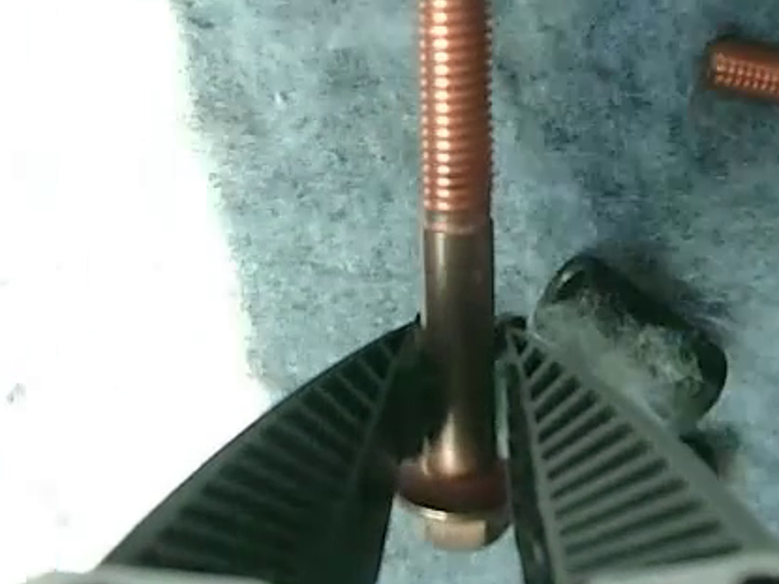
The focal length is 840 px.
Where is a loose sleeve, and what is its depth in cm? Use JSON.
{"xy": [631, 338], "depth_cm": 15.9}
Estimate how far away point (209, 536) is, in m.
0.08
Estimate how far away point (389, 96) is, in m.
0.15
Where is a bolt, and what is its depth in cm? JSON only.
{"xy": [455, 201], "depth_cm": 11.6}
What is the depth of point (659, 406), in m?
0.16
